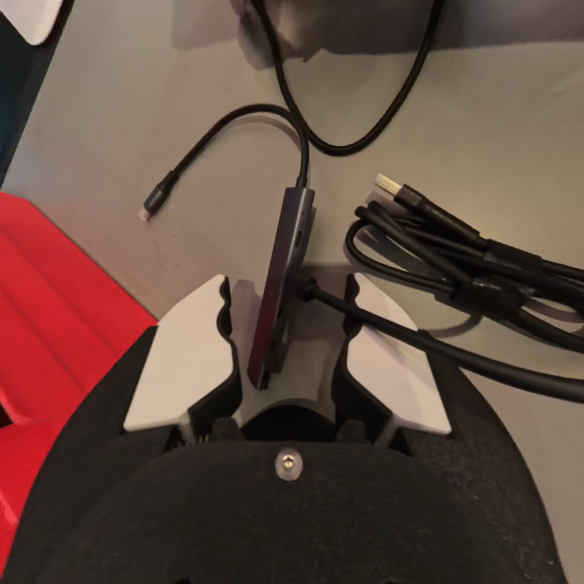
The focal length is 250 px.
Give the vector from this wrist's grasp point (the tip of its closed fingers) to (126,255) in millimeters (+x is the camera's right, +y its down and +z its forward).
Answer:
(-142, -23, 68)

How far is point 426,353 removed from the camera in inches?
3.16

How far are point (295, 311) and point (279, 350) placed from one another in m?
0.029

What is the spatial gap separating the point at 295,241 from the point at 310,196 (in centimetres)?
2.4

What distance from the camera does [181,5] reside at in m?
0.180

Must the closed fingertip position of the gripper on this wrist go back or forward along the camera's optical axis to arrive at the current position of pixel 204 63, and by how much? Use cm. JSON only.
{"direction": "forward", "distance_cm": 3.1}

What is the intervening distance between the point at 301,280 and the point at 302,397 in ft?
0.269

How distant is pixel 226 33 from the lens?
0.550 ft

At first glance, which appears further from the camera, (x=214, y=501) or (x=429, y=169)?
(x=429, y=169)

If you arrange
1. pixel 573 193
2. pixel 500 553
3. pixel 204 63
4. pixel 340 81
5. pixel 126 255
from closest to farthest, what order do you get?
pixel 500 553 < pixel 573 193 < pixel 340 81 < pixel 204 63 < pixel 126 255

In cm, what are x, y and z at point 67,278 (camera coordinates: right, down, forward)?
(-16.3, -1.0, 17.8)

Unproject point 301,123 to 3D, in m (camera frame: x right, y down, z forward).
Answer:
(0.006, -0.102, 0.149)

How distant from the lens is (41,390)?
101 millimetres

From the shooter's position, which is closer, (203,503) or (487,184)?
(203,503)

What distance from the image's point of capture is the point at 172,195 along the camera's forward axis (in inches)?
7.54

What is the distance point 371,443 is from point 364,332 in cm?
3.4

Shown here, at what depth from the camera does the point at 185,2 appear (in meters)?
0.178

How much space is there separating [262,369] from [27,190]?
325 millimetres

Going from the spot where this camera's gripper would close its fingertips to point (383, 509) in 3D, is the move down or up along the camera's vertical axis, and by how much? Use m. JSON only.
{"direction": "down", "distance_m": 0.047}

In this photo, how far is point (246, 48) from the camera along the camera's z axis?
0.163m

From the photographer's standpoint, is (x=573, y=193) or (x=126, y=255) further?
(x=126, y=255)

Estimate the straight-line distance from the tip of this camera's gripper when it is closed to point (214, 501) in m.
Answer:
0.111

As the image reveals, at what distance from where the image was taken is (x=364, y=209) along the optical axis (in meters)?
0.126

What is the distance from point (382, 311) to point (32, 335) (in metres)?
0.167

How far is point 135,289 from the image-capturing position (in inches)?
8.30

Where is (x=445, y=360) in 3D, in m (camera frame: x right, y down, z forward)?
(0.049, 0.022, 0.078)

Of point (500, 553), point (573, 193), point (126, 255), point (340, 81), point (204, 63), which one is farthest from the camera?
point (126, 255)
